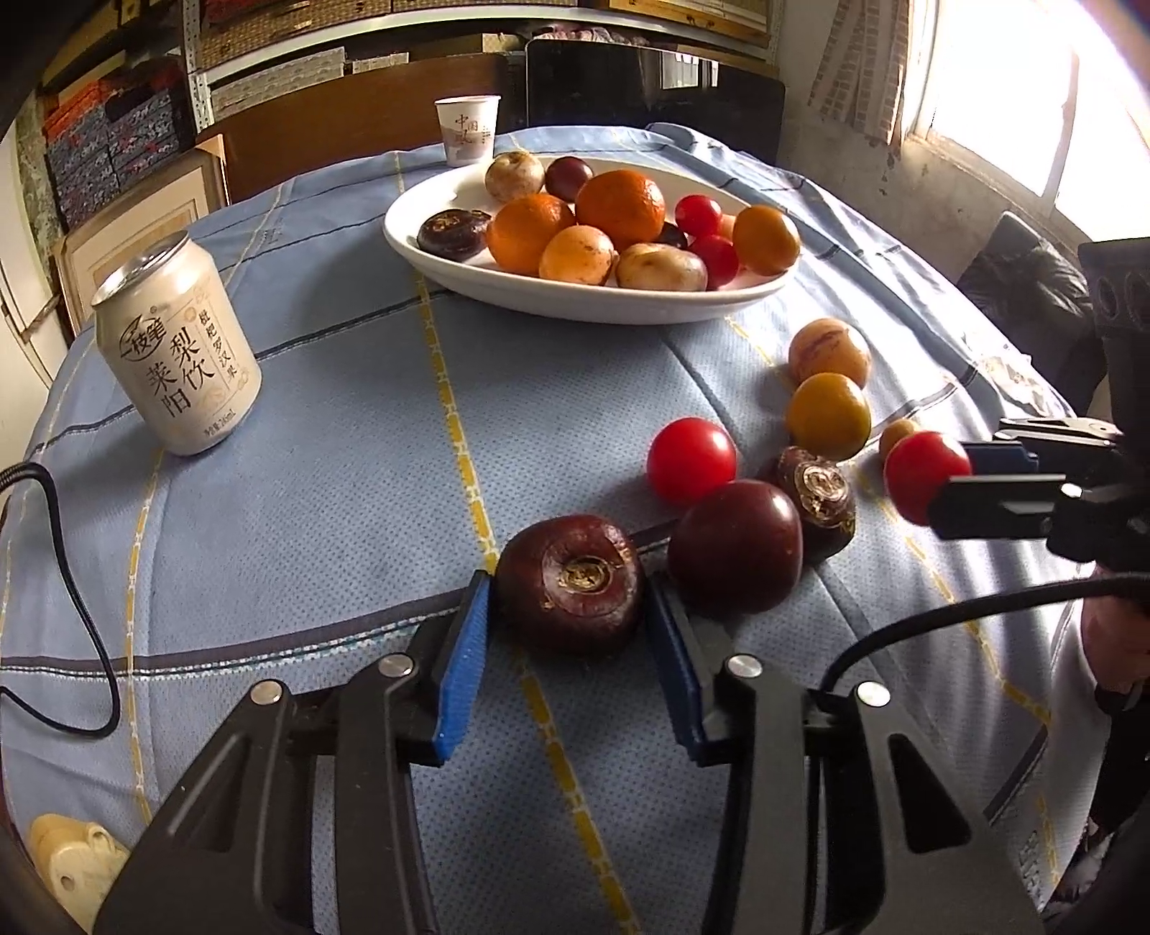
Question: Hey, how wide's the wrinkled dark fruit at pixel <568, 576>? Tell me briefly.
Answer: The wrinkled dark fruit at pixel <568, 576>: about 3.8 cm.

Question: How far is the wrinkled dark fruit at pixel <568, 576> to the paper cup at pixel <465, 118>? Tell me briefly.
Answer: I'd say 48.1 cm.

